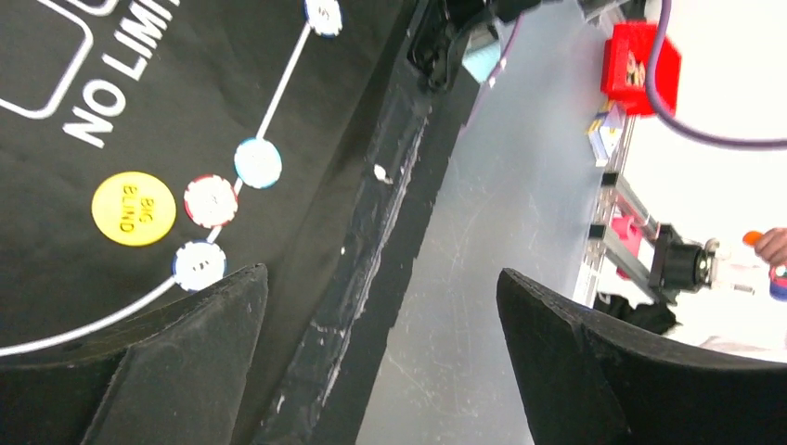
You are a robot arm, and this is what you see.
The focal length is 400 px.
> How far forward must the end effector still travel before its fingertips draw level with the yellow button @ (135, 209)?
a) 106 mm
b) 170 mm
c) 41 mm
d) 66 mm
a
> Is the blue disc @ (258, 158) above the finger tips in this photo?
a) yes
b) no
a
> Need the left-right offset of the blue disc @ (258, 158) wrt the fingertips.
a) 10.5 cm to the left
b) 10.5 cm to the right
a
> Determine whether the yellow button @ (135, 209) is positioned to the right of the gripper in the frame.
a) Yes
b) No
b
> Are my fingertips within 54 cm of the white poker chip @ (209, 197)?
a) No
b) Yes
b
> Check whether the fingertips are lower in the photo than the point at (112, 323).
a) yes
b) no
b
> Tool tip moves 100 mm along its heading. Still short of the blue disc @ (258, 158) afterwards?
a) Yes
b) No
a
